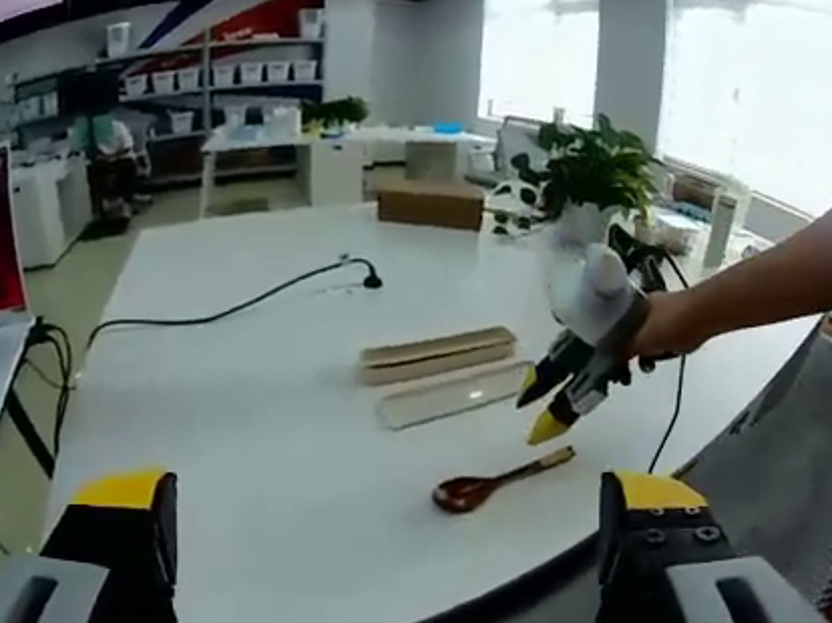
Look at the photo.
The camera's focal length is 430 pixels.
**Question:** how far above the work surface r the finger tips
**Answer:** The drop is 0.267 m.

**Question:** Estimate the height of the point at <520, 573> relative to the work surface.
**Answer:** Its height is 0.000 m.

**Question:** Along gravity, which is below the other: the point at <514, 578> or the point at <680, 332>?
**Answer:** The point at <514, 578> is lower.

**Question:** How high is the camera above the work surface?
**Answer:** The camera is at 0.366 m.

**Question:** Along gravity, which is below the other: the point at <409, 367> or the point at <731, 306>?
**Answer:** The point at <409, 367> is lower.

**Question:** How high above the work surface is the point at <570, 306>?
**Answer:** Its height is 0.208 m.

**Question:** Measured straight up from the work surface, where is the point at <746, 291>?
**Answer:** Its height is 0.252 m.

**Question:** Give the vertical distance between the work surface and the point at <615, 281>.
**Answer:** It's 0.240 m up.

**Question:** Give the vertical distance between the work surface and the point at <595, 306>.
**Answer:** It's 0.215 m up.

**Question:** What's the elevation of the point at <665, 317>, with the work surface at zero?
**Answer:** Its height is 0.209 m.

